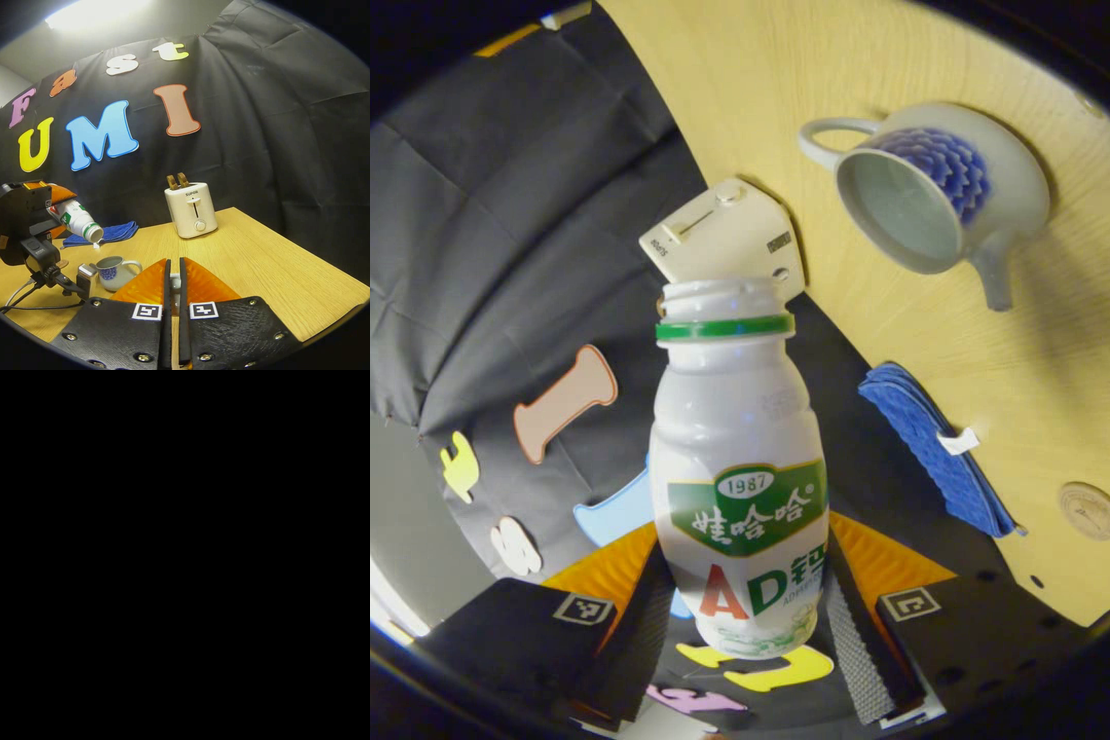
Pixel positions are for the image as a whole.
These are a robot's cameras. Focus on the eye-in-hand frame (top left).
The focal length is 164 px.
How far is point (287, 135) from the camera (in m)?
0.470
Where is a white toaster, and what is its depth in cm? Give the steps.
Location: (192, 210)
Edges: (170, 214), (211, 203)
Size in pixels = sqrt((211 - 170)^2 + (214 - 203)^2) = 42 px
Physical size ≈ 11.9 cm
Distance = focal length * physical size / size in pixels = 164 * 11.9 / 42 = 46.5 cm
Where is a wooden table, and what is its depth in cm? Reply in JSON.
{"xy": [292, 278], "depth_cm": 15.7}
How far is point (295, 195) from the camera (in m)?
0.486
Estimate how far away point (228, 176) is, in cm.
66.6
